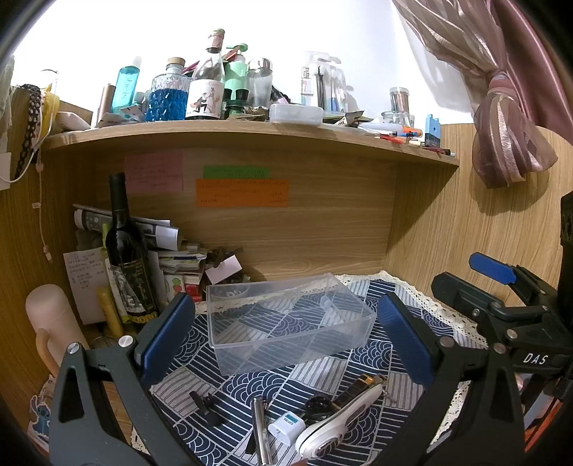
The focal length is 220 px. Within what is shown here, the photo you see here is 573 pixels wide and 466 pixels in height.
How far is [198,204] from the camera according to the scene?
444 millimetres

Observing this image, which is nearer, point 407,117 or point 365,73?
point 407,117

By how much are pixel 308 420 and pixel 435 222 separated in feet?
1.543

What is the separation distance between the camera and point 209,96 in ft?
0.775

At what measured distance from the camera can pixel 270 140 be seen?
30.5 centimetres

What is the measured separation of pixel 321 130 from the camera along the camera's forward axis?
25.9cm

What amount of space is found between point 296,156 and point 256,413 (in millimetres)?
477

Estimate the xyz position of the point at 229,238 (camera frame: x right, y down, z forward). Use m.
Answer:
(-0.128, 0.013, 0.485)

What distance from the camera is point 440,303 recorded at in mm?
407

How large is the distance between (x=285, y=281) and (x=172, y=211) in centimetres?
28.1

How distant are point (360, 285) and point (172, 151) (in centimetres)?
53.2

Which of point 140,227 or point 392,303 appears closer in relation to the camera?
point 392,303

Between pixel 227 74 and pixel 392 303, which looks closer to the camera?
pixel 392 303

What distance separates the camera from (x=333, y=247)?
565 mm

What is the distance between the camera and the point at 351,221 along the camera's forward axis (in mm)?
556

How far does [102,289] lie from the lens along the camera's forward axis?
0.905ft

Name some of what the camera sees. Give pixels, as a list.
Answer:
- clear plastic box (290,319)

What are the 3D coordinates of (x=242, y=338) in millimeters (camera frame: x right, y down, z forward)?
(-76, 184, 345)
